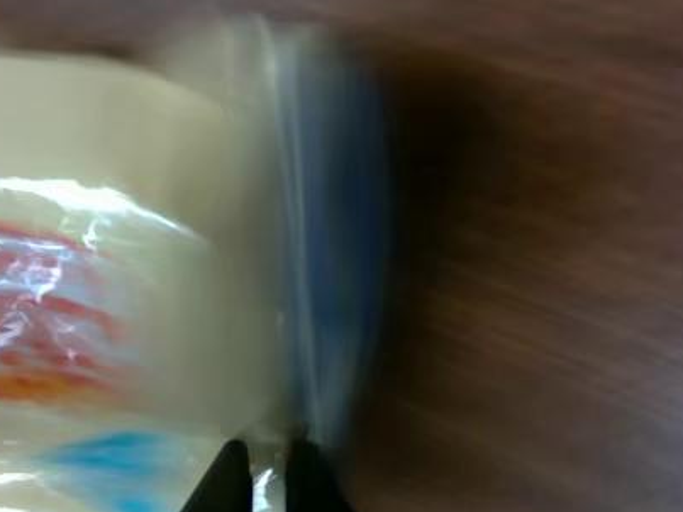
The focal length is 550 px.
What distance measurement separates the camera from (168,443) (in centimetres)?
10.8

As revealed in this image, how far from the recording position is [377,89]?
6.2cm

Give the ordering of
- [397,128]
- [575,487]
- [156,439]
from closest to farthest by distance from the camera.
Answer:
[397,128], [575,487], [156,439]

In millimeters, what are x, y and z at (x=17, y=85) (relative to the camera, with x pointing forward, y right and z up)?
(81, -51, 27)

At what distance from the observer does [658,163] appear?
0.06 m

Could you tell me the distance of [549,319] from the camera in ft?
0.23

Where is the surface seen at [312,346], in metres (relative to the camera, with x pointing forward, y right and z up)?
(0.086, -0.005, -0.014)

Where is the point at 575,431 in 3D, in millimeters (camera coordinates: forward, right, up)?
(79, 32, -24)

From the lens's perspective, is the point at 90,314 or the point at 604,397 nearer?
the point at 604,397

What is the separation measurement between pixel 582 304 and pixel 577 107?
0.02 meters

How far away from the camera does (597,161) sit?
6.0 centimetres

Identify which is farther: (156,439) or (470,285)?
(156,439)

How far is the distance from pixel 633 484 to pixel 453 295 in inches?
1.46

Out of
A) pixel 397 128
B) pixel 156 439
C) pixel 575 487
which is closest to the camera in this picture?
pixel 397 128

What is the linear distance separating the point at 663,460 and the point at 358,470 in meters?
0.05

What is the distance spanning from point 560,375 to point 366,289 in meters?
0.03

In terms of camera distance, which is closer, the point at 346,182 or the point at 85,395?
the point at 346,182

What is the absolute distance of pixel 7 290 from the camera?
10.2 cm

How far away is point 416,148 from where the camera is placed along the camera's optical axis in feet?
0.21

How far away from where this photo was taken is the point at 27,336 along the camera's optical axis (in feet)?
0.35

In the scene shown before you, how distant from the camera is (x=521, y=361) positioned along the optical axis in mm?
76

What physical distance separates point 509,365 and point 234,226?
4.2cm
